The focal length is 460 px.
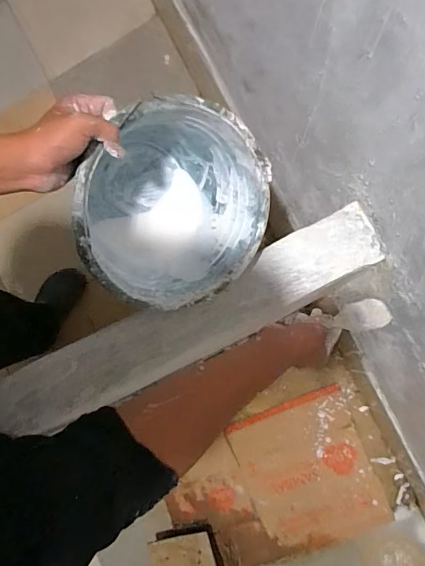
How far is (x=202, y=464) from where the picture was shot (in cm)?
130.9

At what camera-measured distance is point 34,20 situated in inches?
64.57

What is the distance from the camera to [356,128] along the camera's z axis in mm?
620

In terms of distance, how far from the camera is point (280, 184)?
1047 mm

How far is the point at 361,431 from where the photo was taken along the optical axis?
49.48 inches

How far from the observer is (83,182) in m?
0.51

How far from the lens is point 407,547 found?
5.373 feet

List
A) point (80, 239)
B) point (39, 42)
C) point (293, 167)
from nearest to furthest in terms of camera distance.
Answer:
1. point (80, 239)
2. point (293, 167)
3. point (39, 42)

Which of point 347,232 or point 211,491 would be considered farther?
point 211,491

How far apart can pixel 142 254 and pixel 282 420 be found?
31.01 inches

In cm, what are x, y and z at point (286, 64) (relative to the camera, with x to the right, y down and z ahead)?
(11.2, -33.2, 75.8)

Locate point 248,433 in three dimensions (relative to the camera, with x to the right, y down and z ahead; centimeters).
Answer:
(10.3, 43.3, 129.9)

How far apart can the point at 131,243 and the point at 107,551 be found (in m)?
1.08

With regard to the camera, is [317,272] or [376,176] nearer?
[376,176]

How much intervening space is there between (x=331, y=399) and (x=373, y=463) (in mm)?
205

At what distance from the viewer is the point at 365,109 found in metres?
0.58

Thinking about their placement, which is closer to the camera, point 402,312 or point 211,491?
point 402,312

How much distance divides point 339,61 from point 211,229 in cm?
26.2

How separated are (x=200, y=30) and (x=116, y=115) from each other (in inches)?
28.11

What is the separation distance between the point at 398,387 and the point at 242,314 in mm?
478

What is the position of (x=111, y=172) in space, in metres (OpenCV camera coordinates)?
(-0.146, -0.157, 0.676)

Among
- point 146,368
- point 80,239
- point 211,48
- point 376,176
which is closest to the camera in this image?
point 80,239

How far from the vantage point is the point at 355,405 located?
1262 millimetres
